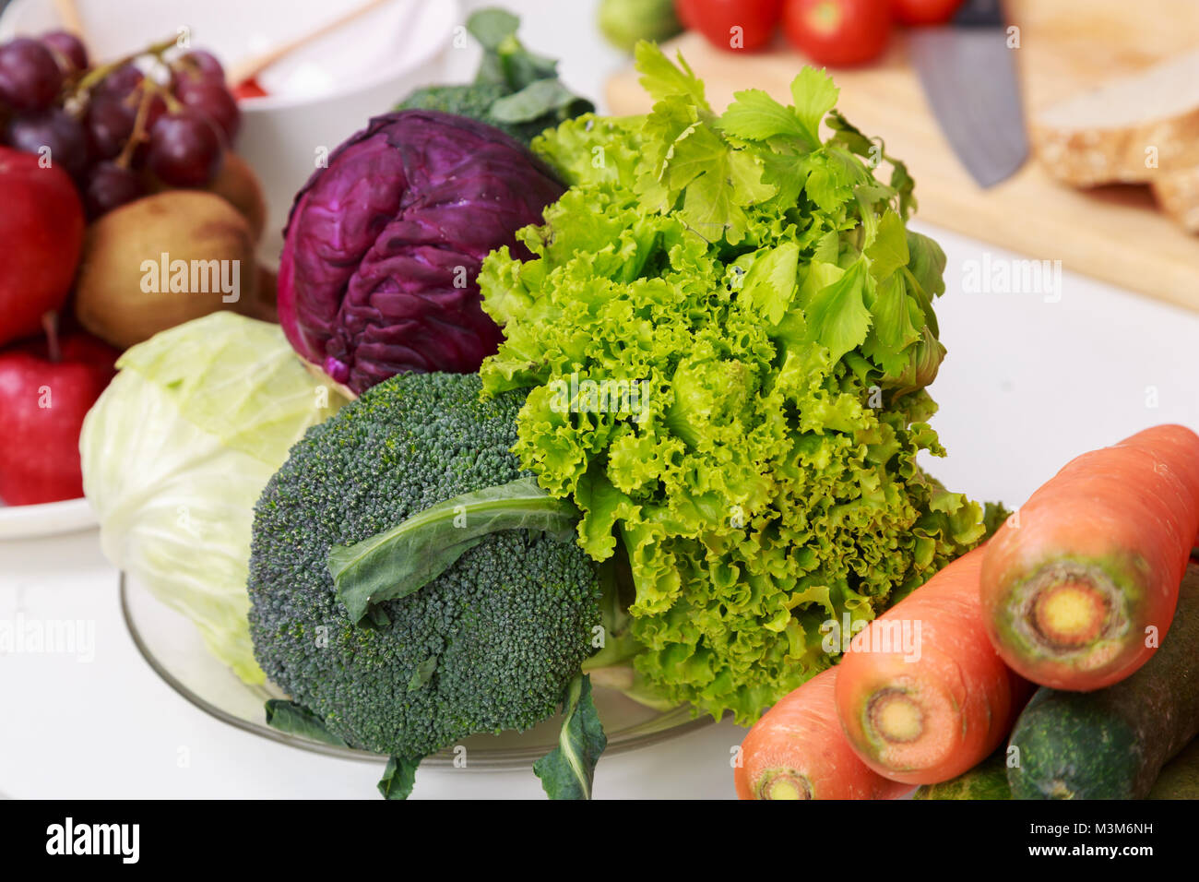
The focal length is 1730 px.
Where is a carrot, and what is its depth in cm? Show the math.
Location: (928, 683)
Endpoints: (902, 779), (971, 551)
Span in the image = √((971 - 902)² + (779 - 551)²) = 238 px
Real span ≈ 8.3 cm
Depth = focal length · real span / span in the image = 1730 · 8.3 / 238 = 60.3 cm
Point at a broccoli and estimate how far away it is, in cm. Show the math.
Location: (439, 625)
Endpoints: (360, 399), (460, 737)
Span in the image = √((460 - 360)² + (737 - 399)²) = 352 px
Real span ≈ 13.9 cm
Depth = focal length · real span / span in the image = 1730 · 13.9 / 352 = 68.3 cm
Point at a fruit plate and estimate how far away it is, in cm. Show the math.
Location: (246, 702)
Endpoints: (145, 659), (711, 721)
Span in the image = √((711 - 145)² + (721 - 659)²) = 569 px
Real span ≈ 24.7 cm
Depth = focal length · real span / span in the image = 1730 · 24.7 / 569 = 75.1 cm
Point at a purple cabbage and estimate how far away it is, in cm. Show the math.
Location: (406, 244)
Endpoints: (316, 365), (492, 127)
Span in the image = √((492 - 316)² + (365 - 127)²) = 296 px
Real span ≈ 12.9 cm
Depth = focal length · real span / span in the image = 1730 · 12.9 / 296 = 75.4 cm
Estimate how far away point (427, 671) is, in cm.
67.8
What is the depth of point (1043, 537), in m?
0.573
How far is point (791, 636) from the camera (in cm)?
67.5
